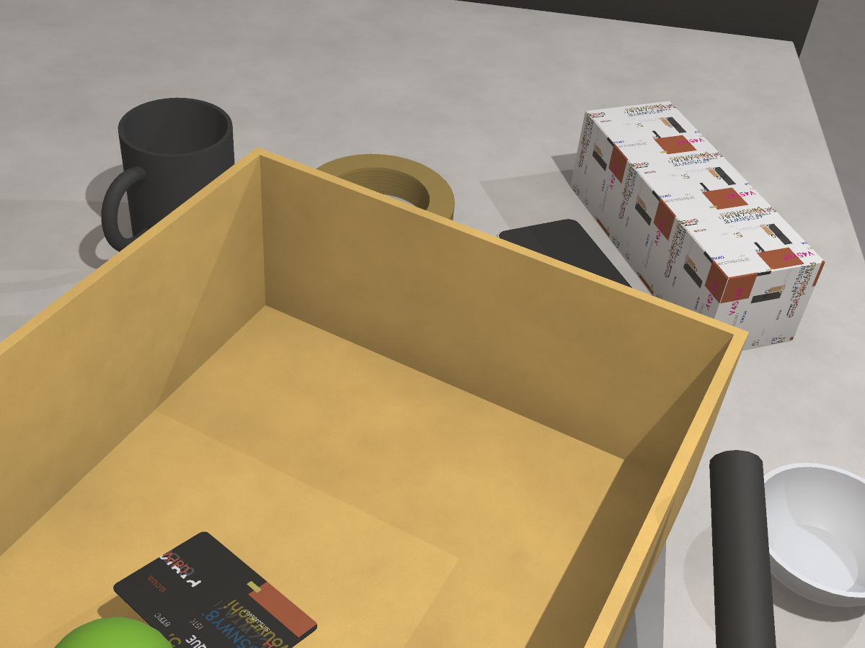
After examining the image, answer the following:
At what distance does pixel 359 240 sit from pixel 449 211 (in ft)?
0.50

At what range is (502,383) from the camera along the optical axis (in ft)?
2.06

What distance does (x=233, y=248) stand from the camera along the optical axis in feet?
2.06

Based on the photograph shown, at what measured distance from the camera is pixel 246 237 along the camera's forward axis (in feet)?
2.09

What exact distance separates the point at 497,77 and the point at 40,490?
582mm

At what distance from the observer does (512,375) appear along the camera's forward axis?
619 mm

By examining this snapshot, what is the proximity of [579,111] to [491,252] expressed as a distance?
1.284 feet

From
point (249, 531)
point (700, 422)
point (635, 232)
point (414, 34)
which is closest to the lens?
point (700, 422)

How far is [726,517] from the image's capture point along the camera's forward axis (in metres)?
0.42

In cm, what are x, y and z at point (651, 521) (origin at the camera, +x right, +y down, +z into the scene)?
(9.1, 8.2, 43.3)

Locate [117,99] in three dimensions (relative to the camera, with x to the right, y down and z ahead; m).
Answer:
(-0.265, -0.189, 0.877)

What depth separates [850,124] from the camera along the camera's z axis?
8.514 feet

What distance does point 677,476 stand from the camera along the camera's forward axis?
453 mm

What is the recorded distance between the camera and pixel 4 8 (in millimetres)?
982

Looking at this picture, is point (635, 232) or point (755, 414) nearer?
point (755, 414)

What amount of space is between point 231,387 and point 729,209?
0.35m

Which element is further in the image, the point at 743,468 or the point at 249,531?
the point at 249,531
